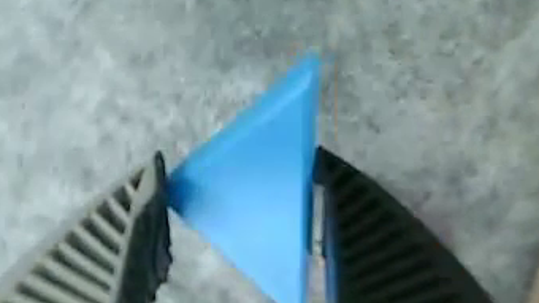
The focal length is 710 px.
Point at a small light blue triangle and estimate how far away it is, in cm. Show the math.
Location: (254, 194)
Edge pixels: (170, 178), (311, 188)
Size in pixels = sqrt((311 - 170)^2 + (188 - 178)^2) = 141 px
Physical size: about 2.4 cm
Depth = focal length * physical size / size in pixels = 710 * 2.4 / 141 = 12.1 cm
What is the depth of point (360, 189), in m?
0.12
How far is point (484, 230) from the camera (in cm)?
16.2
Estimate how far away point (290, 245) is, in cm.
11.8
